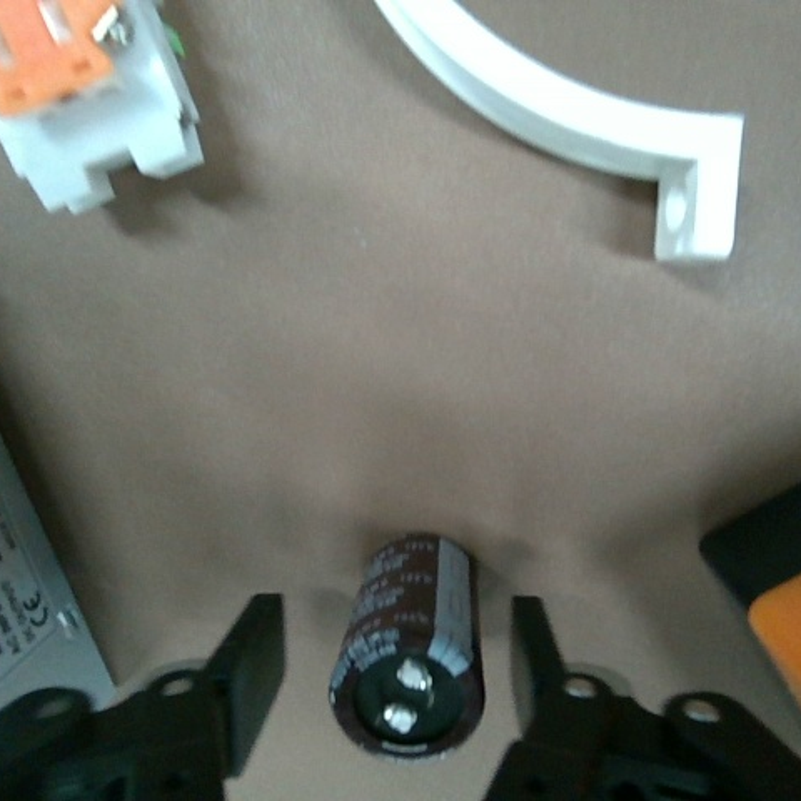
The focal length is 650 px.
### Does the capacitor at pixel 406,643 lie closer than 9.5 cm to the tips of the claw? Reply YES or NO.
YES.

